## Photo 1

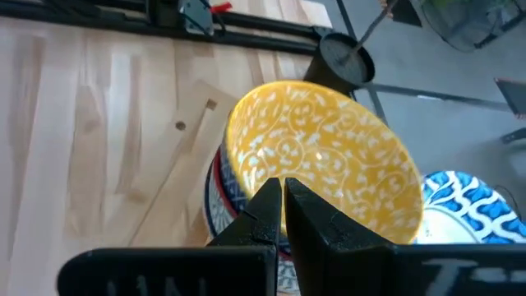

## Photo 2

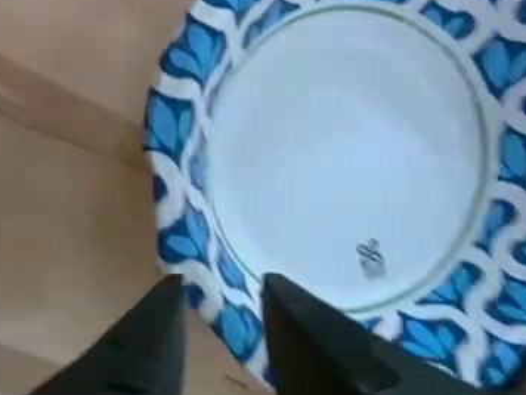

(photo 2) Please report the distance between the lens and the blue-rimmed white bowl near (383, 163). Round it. 0.2 metres
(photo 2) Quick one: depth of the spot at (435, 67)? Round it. 0.2 metres
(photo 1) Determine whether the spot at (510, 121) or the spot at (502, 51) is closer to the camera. the spot at (510, 121)
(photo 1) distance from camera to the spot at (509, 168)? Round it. 2.2 metres
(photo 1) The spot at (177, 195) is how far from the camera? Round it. 0.4 metres
